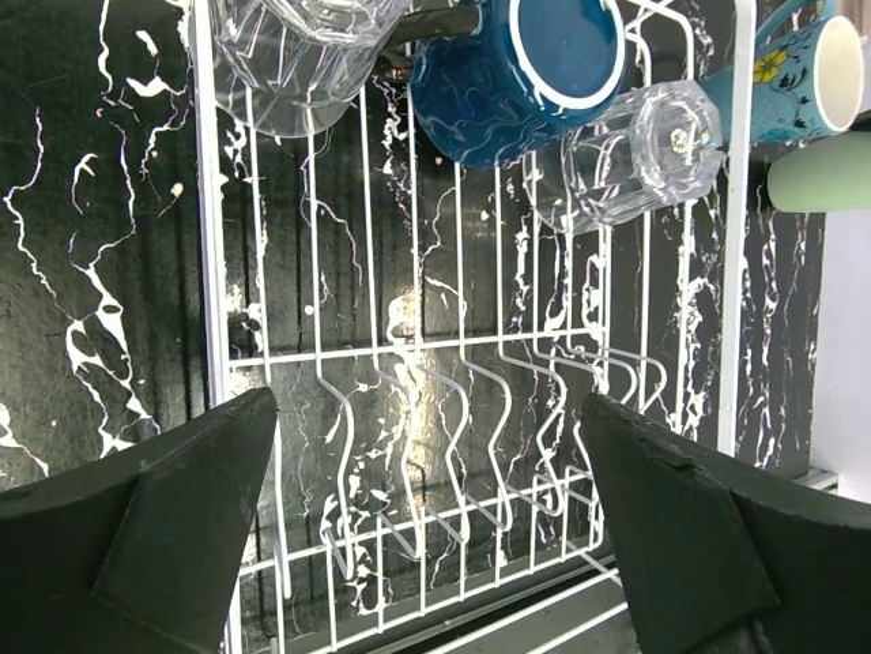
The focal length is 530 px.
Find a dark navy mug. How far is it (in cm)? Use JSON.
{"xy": [497, 91], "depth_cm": 24.9}
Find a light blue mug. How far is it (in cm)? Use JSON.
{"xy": [809, 74], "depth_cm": 37.6}
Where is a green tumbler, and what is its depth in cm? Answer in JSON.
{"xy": [824, 176], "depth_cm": 48.6}
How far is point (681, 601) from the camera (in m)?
0.091
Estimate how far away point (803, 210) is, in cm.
52.4
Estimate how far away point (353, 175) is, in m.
0.307
